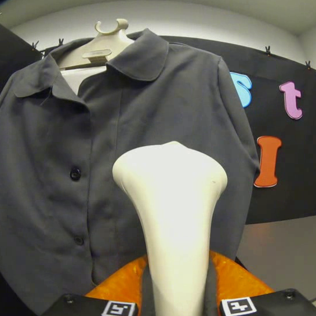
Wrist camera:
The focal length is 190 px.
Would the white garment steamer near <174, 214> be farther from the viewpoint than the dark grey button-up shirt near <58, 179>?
Nope.
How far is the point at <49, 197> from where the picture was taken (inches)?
Roughly 8.6in.
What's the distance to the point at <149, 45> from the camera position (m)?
Roughly 0.237m.
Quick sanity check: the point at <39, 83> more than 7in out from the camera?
Yep.
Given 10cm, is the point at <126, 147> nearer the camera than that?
Nope.
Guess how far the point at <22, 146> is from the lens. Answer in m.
Roughly 0.227m.
